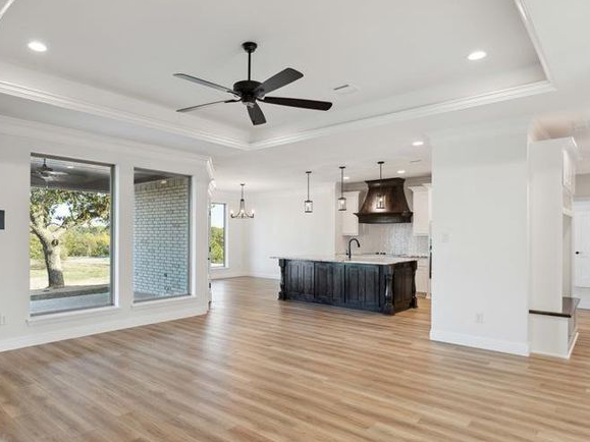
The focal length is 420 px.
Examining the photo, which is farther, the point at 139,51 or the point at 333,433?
the point at 139,51

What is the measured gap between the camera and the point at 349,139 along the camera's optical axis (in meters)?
5.78

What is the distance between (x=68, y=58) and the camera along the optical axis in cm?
366

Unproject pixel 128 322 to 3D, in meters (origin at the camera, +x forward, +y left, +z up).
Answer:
(5.63, 2.37, -1.44)

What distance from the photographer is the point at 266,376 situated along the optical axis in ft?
12.6

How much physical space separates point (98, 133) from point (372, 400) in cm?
448

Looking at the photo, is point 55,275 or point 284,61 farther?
point 55,275

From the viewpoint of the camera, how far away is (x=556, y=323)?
15.7ft

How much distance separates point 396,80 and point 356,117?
2.88 feet

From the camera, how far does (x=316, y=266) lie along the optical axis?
808cm

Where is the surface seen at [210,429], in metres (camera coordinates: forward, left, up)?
(2.74, 0.58, -1.43)

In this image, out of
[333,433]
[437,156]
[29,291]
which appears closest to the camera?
[333,433]

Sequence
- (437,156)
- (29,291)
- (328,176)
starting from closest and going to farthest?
(29,291), (437,156), (328,176)

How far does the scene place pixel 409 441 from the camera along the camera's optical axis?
272 cm

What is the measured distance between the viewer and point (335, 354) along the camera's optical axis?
4.63 m

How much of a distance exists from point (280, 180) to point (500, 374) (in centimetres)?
700

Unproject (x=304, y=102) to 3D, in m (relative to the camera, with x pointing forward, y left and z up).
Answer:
(3.52, -0.06, 0.98)

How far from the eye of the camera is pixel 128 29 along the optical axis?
3.18m

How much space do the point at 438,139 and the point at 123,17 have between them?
3877 millimetres

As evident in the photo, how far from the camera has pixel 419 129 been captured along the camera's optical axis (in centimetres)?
533

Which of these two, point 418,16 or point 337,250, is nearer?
point 418,16

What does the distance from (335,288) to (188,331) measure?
3.17m

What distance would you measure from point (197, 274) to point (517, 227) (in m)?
4.49
